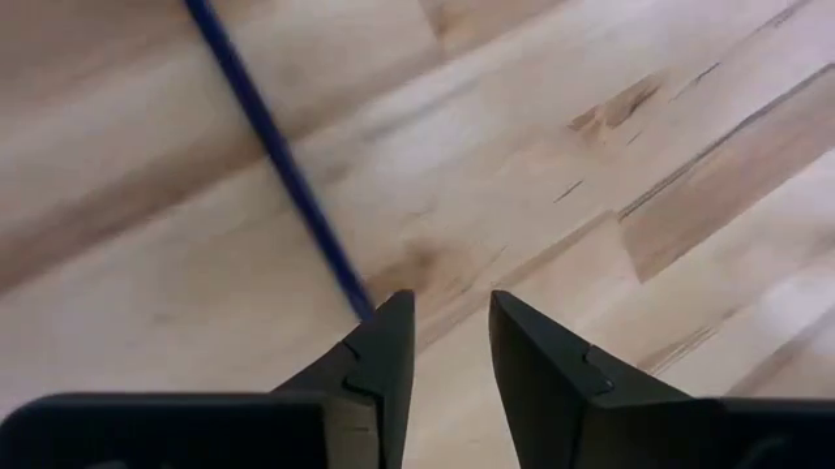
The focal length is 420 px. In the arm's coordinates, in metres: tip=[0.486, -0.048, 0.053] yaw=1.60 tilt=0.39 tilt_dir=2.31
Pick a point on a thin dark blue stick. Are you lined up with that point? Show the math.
Thin dark blue stick: pixel (274, 142)
Going straight down, the gripper lands at: (401, 271)
Gap right in the image ≈ -0.046 m
Gap up in the image ≈ 0.049 m
Image right, in the arm's axes = (cos(yaw), sin(yaw)) = (cos(1.60), sin(1.60)) = (-0.029, 1.000)
Image up, in the arm's axes = (-sin(yaw), cos(yaw)) = (-1.000, -0.029)
Move = gap right × image right + gap up × image up = -0.046 × (-0.029, 1.000) + 0.049 × (-1.000, -0.029) = (-0.048, -0.047) m
Target = tip + move = (0.486, -0.048) + (-0.048, -0.047) = (0.438, -0.095) m
Length of the move = √((-0.048)² + (-0.047)²) = 0.067 m
Lined up (within 0.02 m)? 0.067 ≥ 0.02, so no
